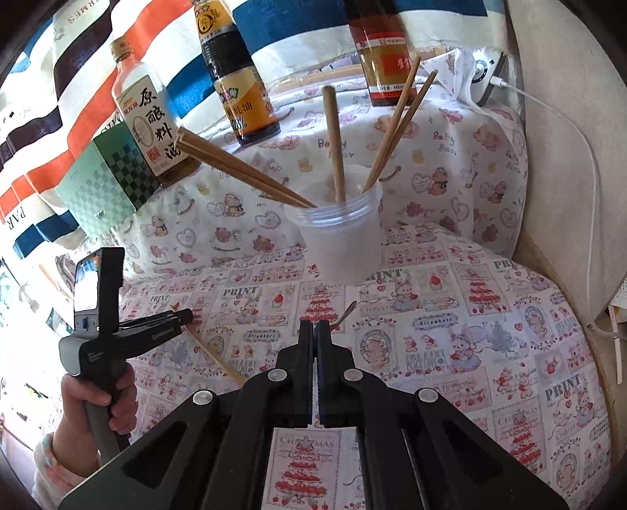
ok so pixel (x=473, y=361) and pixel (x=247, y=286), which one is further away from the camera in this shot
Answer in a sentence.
Pixel (x=247, y=286) sits farther back.
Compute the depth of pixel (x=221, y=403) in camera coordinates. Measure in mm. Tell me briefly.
67 mm.
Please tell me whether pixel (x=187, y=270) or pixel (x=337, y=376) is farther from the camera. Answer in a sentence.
That's pixel (x=187, y=270).
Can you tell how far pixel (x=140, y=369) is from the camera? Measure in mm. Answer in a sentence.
Its depth is about 246 mm.
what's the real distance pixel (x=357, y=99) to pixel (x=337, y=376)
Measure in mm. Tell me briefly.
Estimated: 348 mm.
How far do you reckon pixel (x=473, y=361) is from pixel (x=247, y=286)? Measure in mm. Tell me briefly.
Close to 272 mm.
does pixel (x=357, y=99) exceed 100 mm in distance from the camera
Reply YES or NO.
YES.
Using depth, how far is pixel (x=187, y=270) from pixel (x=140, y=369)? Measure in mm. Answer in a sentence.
It comes to 186 mm.
